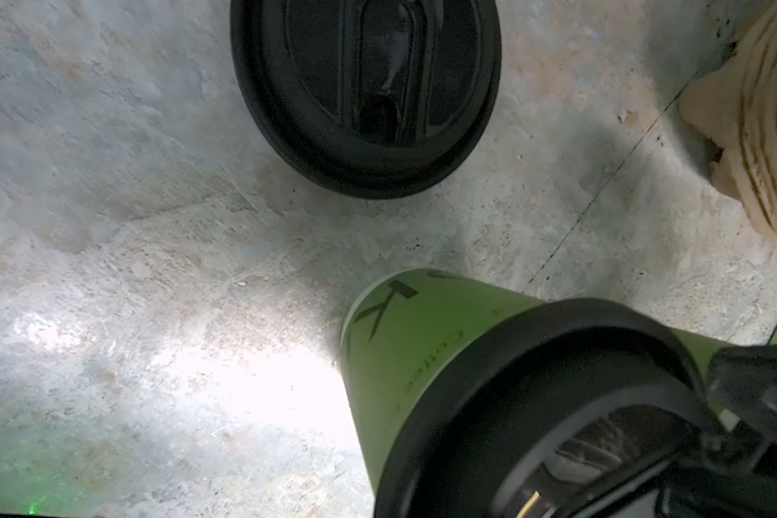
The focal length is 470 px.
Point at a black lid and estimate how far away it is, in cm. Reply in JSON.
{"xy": [365, 31], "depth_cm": 13.8}
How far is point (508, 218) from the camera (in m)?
0.207
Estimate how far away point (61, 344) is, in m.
0.155
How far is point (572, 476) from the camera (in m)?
0.094
